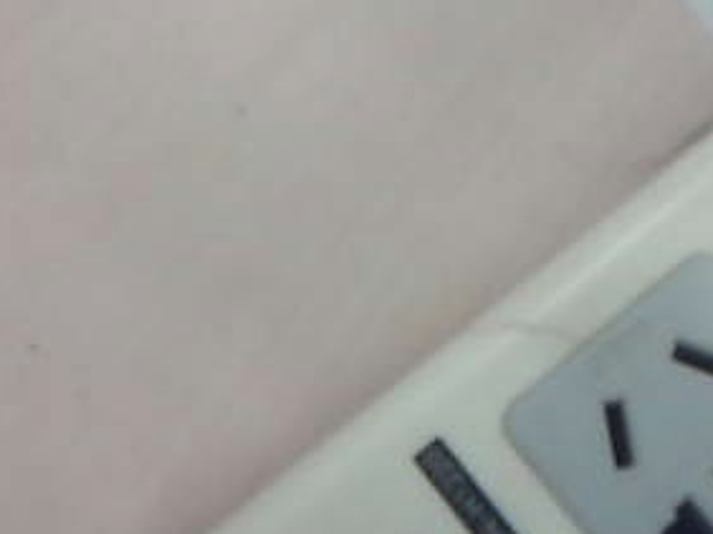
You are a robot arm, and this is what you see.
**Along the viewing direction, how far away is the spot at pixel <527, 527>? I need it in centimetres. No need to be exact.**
13 centimeters.

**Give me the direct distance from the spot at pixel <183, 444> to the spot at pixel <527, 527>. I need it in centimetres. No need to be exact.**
6 centimeters.

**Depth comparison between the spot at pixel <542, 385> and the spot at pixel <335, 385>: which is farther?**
The spot at pixel <335, 385>.

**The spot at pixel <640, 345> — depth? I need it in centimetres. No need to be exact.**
14 centimeters.

